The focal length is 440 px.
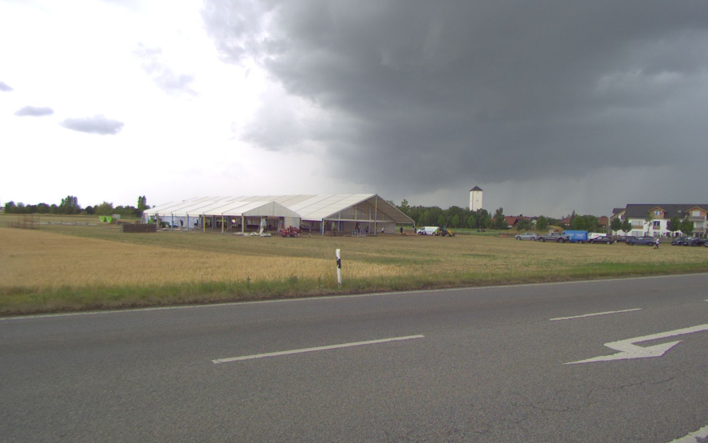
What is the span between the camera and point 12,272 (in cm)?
1157

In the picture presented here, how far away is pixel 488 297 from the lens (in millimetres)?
9863

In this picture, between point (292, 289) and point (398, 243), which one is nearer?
point (292, 289)

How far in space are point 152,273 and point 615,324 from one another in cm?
1196

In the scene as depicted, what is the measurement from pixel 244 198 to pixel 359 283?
6566cm

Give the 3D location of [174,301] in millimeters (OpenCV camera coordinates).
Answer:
(-3559, 1510, 8498)

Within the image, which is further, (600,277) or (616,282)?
(600,277)

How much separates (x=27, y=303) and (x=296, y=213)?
6709cm

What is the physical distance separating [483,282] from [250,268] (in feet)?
26.3

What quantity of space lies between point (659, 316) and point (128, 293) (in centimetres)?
1003

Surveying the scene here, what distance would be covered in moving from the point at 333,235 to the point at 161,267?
49.4 m

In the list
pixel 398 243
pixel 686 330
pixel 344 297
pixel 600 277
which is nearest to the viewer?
pixel 686 330

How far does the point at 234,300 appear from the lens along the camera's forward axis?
8.86 metres

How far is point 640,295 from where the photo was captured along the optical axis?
1094 cm

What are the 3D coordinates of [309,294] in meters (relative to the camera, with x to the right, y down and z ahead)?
(-1.01, 1.57, 9.76)

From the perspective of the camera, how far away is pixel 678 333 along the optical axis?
680cm

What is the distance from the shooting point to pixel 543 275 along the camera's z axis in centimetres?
1495

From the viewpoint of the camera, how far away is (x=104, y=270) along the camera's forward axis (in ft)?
43.4

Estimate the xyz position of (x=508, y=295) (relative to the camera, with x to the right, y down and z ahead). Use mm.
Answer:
(3561, 1645, 10121)

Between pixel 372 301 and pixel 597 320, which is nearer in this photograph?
pixel 597 320

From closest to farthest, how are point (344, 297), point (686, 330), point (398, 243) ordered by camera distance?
1. point (686, 330)
2. point (344, 297)
3. point (398, 243)

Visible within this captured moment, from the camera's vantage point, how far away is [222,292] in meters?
9.25

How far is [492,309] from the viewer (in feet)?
27.9
